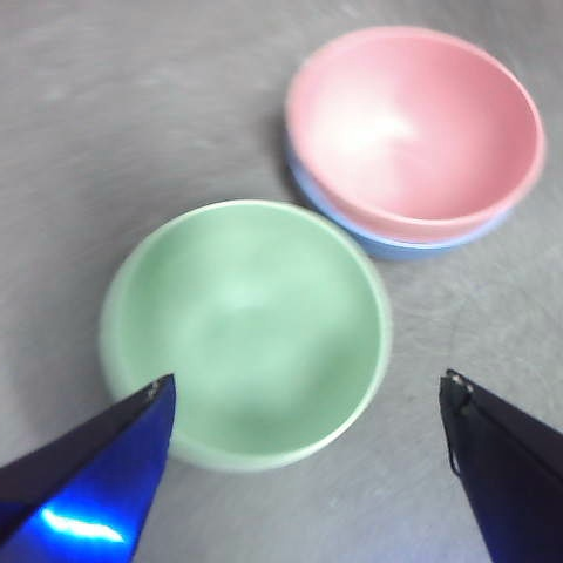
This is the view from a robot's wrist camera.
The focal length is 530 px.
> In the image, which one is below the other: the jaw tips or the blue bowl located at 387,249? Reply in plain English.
In the image, the jaw tips are below the blue bowl located at 387,249.
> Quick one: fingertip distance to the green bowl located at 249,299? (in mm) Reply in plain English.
The gap between the jaw tips and the green bowl located at 249,299 is about 244 mm.
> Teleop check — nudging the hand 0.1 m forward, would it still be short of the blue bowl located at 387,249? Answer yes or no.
Yes.
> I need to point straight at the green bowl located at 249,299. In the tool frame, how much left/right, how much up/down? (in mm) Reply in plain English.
The alignment correction needed for the green bowl located at 249,299 in the gripper's frame is 42 mm to the left and 67 mm down.
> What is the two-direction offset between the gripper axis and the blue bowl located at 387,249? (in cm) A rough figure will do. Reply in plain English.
In gripper coordinates, pointing the fingers straight at the blue bowl located at 387,249 calls for a shift of 5 cm to the right and 3 cm down.
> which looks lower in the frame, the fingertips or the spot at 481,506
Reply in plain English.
The spot at 481,506 is lower in the frame.
